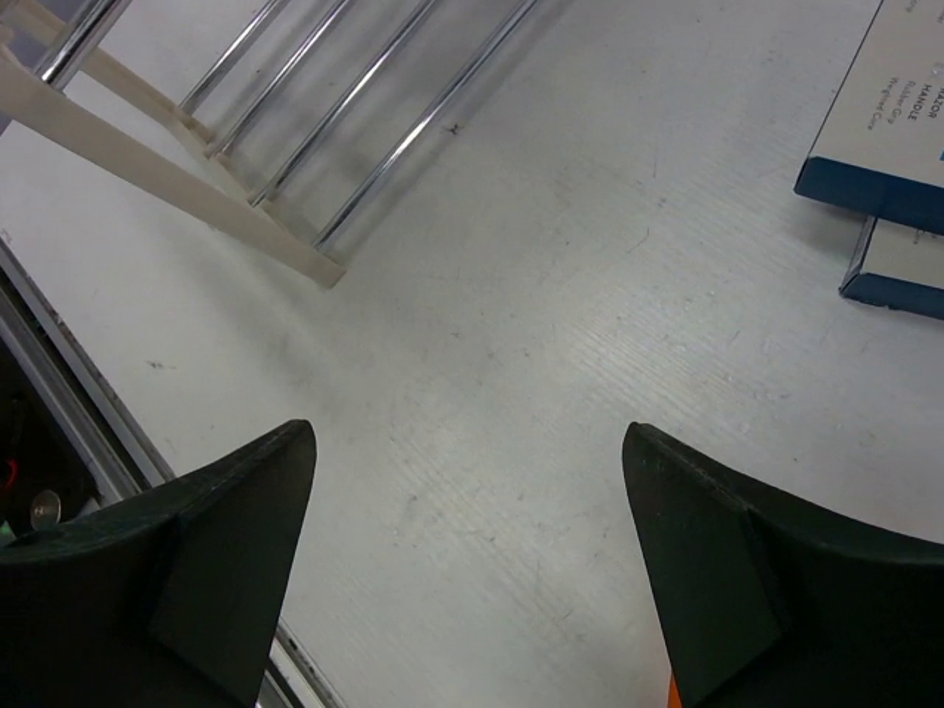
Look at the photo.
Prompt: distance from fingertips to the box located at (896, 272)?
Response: about 201 millimeters

